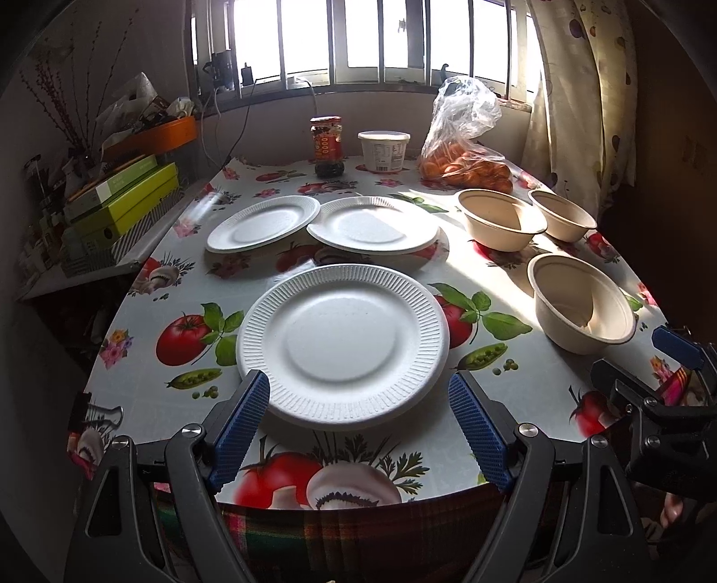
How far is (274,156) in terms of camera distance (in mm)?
718

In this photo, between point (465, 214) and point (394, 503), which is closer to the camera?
point (394, 503)

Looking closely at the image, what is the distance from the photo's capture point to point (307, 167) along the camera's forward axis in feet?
2.15

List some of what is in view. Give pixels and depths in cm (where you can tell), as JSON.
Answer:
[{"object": "white tub", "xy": [384, 150], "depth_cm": 53.7}, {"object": "sauce jar", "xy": [328, 142], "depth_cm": 51.0}, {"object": "curtain", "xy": [578, 98]}]

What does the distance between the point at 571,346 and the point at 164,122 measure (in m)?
0.90

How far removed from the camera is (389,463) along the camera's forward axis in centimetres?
15.4

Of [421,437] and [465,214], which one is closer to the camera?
[421,437]

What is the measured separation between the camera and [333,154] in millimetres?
533

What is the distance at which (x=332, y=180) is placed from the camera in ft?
1.79

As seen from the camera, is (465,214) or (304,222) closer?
(465,214)

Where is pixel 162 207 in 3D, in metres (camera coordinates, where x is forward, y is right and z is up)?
(0.508, -0.461, 0.221)

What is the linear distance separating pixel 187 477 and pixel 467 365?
20.5 centimetres

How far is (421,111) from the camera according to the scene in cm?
66.2

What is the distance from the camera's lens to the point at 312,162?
69.3 cm

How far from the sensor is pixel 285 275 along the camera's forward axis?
0.30m

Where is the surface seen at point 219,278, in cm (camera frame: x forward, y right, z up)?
(30.7, -16.7, 2.7)

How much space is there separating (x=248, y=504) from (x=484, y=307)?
262 mm

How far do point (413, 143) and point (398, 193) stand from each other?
15.05 inches
